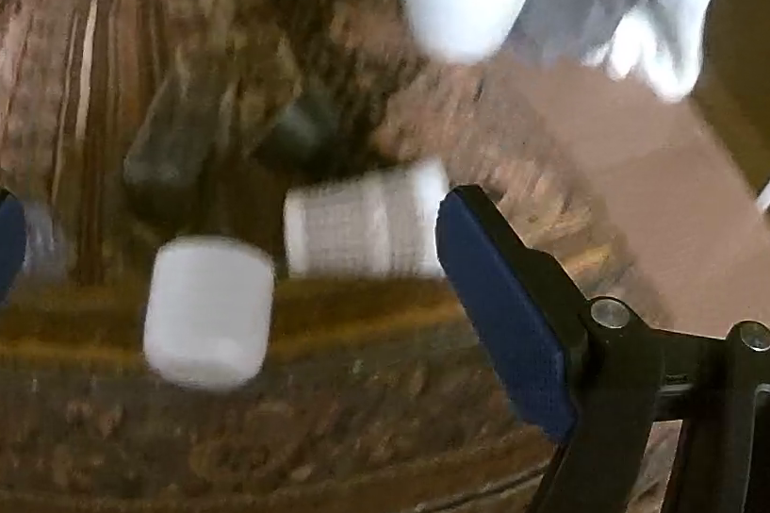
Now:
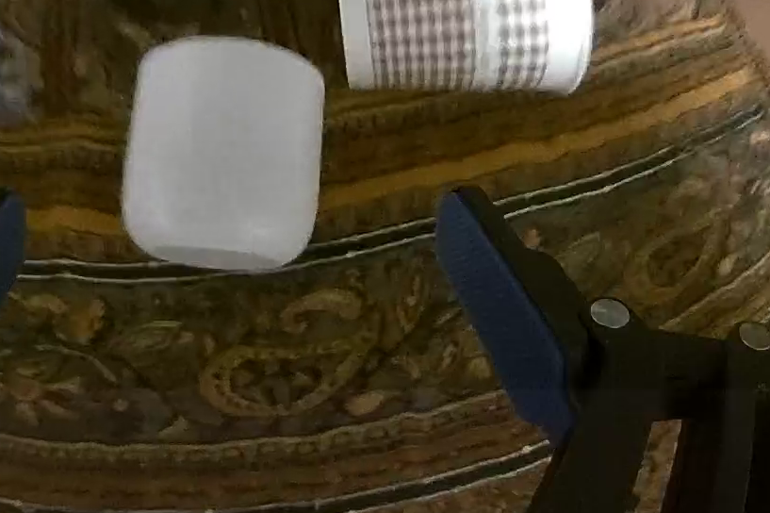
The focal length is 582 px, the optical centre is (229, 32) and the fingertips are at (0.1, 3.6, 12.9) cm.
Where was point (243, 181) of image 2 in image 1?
[223, 325]
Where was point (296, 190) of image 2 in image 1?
[255, 334]
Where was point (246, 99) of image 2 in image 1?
[226, 278]
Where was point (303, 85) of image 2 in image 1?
[261, 267]
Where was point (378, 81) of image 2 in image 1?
[310, 275]
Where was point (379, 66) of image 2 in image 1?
[310, 264]
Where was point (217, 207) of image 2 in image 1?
[207, 340]
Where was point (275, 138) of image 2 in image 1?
[242, 301]
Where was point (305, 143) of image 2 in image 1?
[262, 305]
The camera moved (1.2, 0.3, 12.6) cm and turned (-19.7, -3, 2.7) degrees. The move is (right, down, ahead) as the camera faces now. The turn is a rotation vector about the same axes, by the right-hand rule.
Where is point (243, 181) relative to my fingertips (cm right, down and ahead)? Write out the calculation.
Same point in image 1: (223, 325)
Lens distortion: too large to triangulate
Depth by eye ≈ 17.0 cm
Right of the camera = (x − centre x) × depth / focal length = (243 − 229) × 17.0 / 582 = 0.4 cm
Down from the camera = (y − centre y) × depth / focal length = (181 − 32) × 17.0 / 582 = 4.4 cm
From the fingertips = (right, down, depth) − fingertips = (0.4, 4.4, 17.0) − (0.1, 3.6, 12.9) = (0.3, 0.8, 4.1) cm
Between the fingers? no
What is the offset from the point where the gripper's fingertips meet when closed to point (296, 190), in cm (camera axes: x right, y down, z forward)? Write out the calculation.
Same point in image 1: (255, 334)
Lens distortion: too large to triangulate
Depth by eye ≈ 17.6 cm
Right of the camera = (x − centre x) × depth / focal length = (296 − 229) × 17.6 / 582 = 2.0 cm
Down from the camera = (y − centre y) × depth / focal length = (190 − 32) × 17.6 / 582 = 4.8 cm
From the fingertips = (right, down, depth) − fingertips = (2.0, 4.8, 17.6) − (0.1, 3.6, 12.9) = (1.9, 1.2, 4.7) cm
Between the fingers? no
